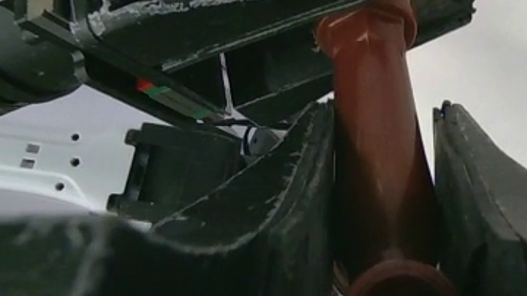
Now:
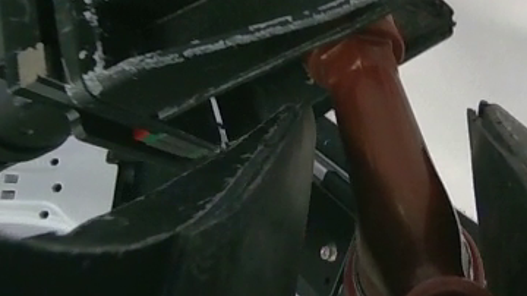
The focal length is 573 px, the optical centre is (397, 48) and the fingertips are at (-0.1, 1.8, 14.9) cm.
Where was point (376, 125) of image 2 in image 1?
[371, 101]
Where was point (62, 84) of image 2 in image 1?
[67, 21]
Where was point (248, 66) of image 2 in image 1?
[255, 26]
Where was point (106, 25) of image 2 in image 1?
out of view
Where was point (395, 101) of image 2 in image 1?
[396, 82]
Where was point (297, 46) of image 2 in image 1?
[308, 11]
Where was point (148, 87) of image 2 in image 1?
[151, 34]
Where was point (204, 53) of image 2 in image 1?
[210, 5]
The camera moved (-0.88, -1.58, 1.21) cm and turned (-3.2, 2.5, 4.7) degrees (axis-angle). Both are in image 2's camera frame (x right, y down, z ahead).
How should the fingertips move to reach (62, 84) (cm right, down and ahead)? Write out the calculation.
In image 1: (67, 21)
Lens distortion: small
Corrected for the turn = (67, 21) rotated by (3.2, -2.5, -4.7) degrees = (29, 17)
Parallax in y = 17 - 84 = -67 px
Pixels from centre = 17 - 48 = -31 px
Depth = (focal length * move down - pixels from centre * move ahead) / parallax = (573 * (-1.58) - (-31) * 1.21) / (-67) = (-905.34 - (-37.51)) / (-67) = -867.83 / (-67) = 13.0 cm
Right of the camera = (x - centre x) * depth / focal length = (62 - 397) * 13.0 / 573 = -7.6 cm
Down from the camera = (y - centre y) * depth / focal length = (84 - 48) * 13.0 / 573 = 0.8 cm
Offset = (right, down, depth) - fingertips = (-7.6, 0.8, 13.0) - (-0.1, 1.8, 14.9) = (-7.5, -1.0, -1.9) cm
Between the fingers? no
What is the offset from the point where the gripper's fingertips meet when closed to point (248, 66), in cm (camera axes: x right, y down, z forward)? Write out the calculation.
In image 1: (255, 26)
Lens distortion: small
Corrected for the turn = (255, 26) rotated by (3.2, -2.5, -4.7) degrees = (225, 6)
Parallax in y = 6 - 66 = -60 px
Pixels from centre = 6 - 48 = -42 px
Depth = (focal length * move down - pixels from centre * move ahead) / parallax = (573 * (-1.58) - (-42) * 1.21) / (-60) = (-905.34 - (-50.82)) / (-60) = -854.52 / (-60) = 14.2 cm
Right of the camera = (x - centre x) * depth / focal length = (248 - 397) * 14.2 / 573 = -3.7 cm
Down from the camera = (y - centre y) * depth / focal length = (66 - 48) * 14.2 / 573 = 0.4 cm
Offset = (right, down, depth) - fingertips = (-3.7, 0.4, 14.2) - (-0.1, 1.8, 14.9) = (-3.6, -1.4, -0.7) cm
Between the fingers? maybe
